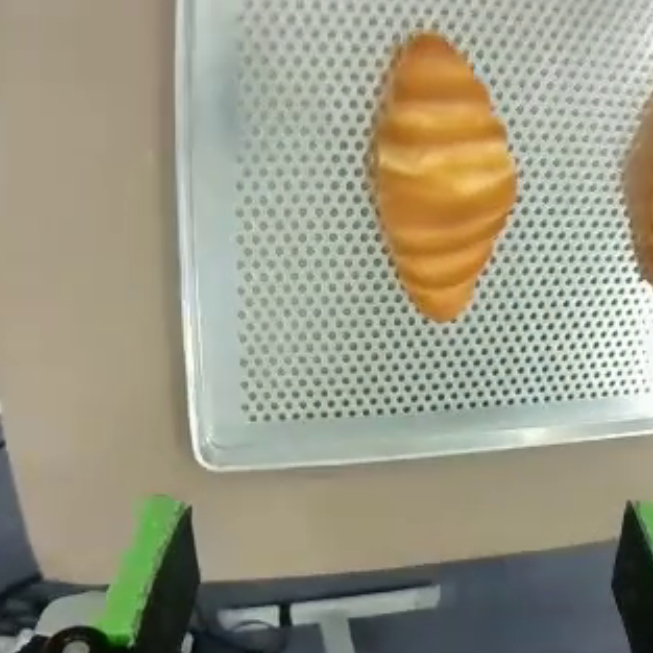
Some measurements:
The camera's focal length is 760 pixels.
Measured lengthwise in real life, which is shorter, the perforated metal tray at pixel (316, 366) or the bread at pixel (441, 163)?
the bread
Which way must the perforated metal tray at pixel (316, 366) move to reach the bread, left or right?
right
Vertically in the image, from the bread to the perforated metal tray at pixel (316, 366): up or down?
down
